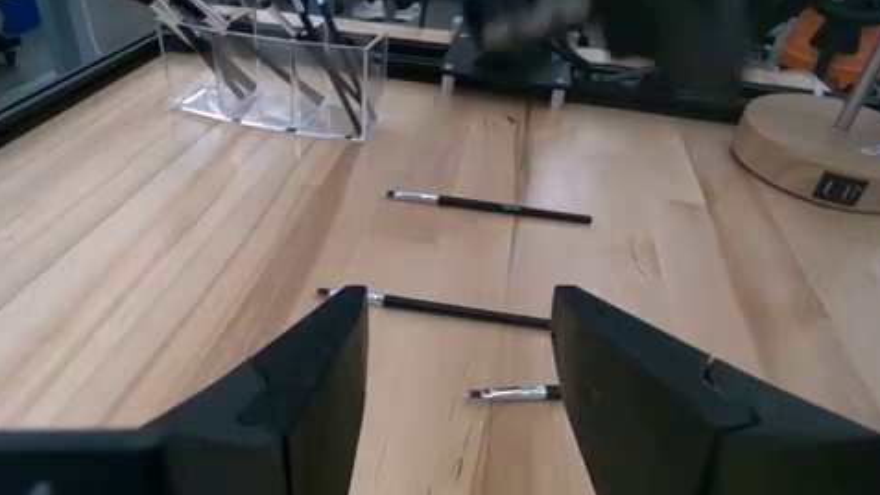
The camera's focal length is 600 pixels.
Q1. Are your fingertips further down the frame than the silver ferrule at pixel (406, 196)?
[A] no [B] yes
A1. [B] yes

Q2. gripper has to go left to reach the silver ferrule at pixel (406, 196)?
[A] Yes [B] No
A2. [A] Yes

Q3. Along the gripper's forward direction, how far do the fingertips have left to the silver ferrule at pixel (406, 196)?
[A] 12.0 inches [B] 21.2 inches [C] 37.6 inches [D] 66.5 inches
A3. [A] 12.0 inches

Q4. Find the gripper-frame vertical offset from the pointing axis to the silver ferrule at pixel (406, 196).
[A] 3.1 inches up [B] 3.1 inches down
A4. [B] 3.1 inches down

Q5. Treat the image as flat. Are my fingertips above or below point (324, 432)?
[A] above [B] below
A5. [A] above

